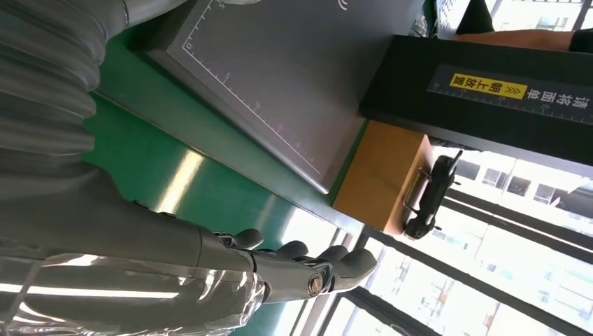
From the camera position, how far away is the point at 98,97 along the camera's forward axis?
224 mm

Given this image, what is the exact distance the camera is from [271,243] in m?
0.490

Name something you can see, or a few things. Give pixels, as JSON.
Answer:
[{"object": "plate", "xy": [294, 78]}]
